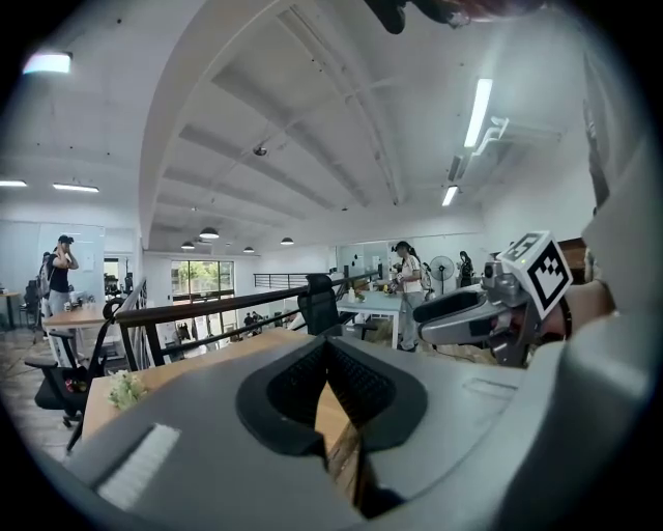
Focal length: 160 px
Q: How far into the scene is point (427, 326), counting from the camera?
A: approx. 0.15 m
Q: I need to know: is point (340, 208) over 3 m from the camera?
A: yep
Q: How far away does point (419, 154) sit from the point where this was shot?
A: approx. 2.72 m
Q: Point (419, 154) from point (453, 280), distance?
A: approx. 3.90 m
Q: How far away from the viewer does point (322, 286) sit?
A: approx. 1.41 m
